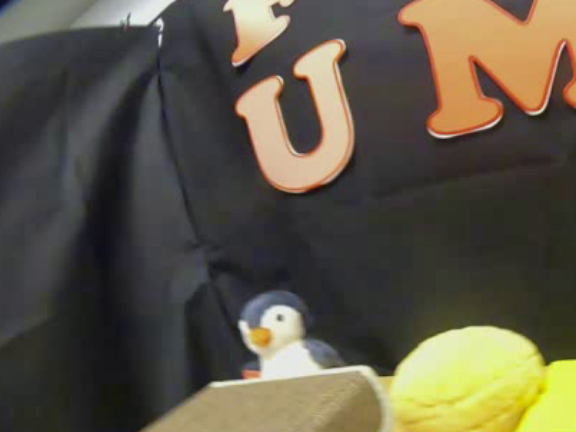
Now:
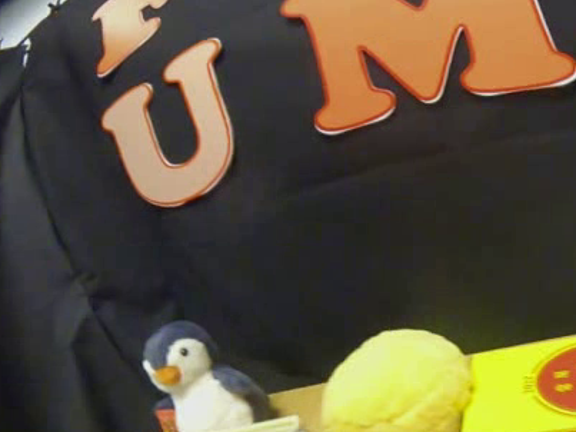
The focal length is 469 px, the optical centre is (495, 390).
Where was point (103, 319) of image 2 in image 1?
[218, 288]
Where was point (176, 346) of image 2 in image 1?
[272, 311]
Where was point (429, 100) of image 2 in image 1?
[534, 112]
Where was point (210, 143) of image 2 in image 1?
[333, 137]
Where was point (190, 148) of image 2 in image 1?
[315, 139]
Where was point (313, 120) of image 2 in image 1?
[426, 123]
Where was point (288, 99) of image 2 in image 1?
[403, 101]
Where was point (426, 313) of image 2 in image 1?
[517, 317]
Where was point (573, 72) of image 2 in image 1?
out of view
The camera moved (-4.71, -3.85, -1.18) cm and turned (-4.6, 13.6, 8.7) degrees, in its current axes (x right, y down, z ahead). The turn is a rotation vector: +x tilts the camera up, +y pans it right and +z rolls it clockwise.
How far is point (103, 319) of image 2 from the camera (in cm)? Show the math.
Same point in image 1: (218, 288)
Lens distortion: too large to triangulate
Depth by eye ≈ 72.7 cm
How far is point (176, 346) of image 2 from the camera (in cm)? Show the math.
Same point in image 1: (272, 311)
Lens distortion: too large to triangulate
Depth by eye ≈ 48.7 cm
